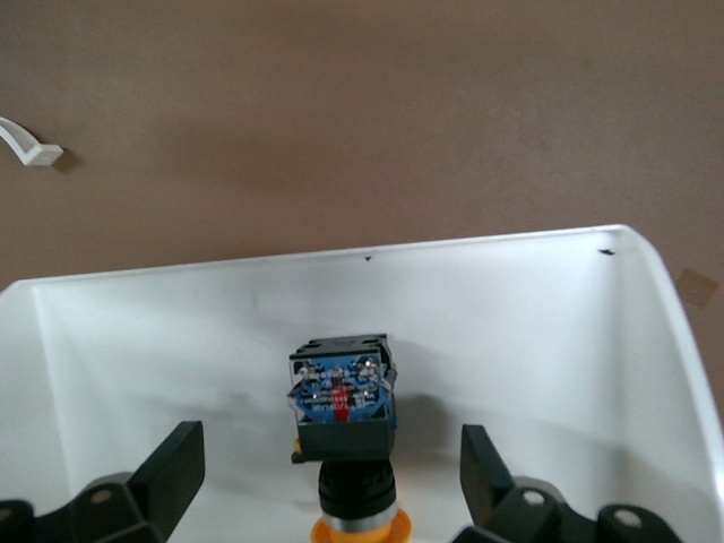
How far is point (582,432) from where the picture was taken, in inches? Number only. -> 7.2
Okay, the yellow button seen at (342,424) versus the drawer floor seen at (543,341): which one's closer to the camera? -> yellow button
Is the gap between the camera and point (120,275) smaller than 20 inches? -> Yes.
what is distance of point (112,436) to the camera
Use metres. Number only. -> 0.213
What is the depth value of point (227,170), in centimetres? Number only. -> 39.1
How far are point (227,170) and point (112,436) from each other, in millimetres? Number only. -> 248
